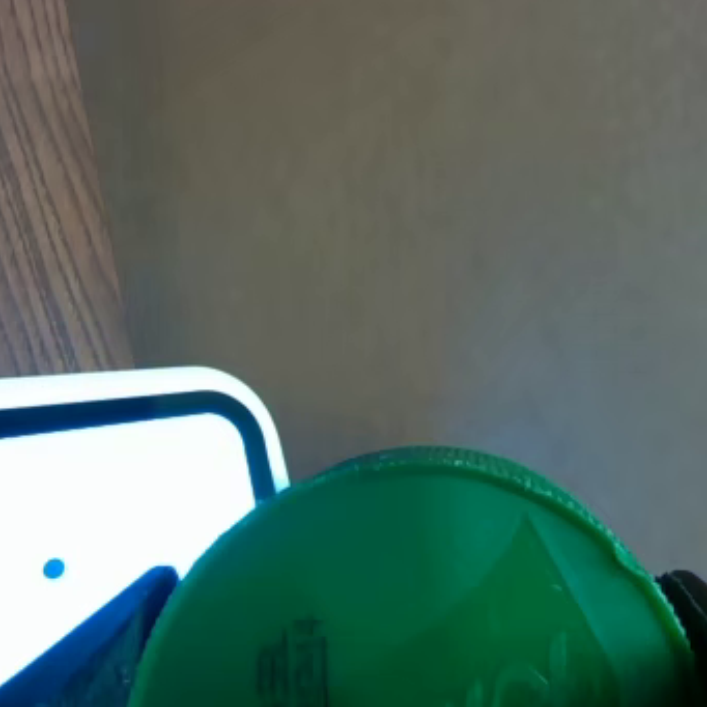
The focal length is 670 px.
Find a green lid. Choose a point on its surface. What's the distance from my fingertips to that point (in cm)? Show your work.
Where the fingertips would meet: pixel (438, 607), depth: about 9.5 cm
Green lid: pixel (419, 600), depth: about 7.3 cm
Forward = object depth - fingertip depth = 7.3 - 9.5 = -2.2 cm
Right of the fingertips: about -0.2 cm
Down from the fingertips: about -0.9 cm
Total distance = sqrt(forward^2 + right^2 + down^2) = sqrt((-2.2)^2 + (-0.2)^2 + (-0.9)^2) = 2.4 cm
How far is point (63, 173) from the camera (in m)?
0.265
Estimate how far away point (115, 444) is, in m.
0.159
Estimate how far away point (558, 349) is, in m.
0.217
